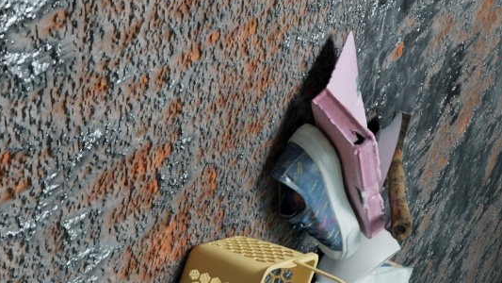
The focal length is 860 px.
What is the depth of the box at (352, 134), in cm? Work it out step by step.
Endpoints: (343, 45), (382, 229)
Actual size ≈ 22.9 cm
Size in pixels = √((382 - 343)² + (229 - 45)²) = 188 px
Depth = focal length · actual size / size in pixels = 860 · 22.9 / 188 = 104.8 cm
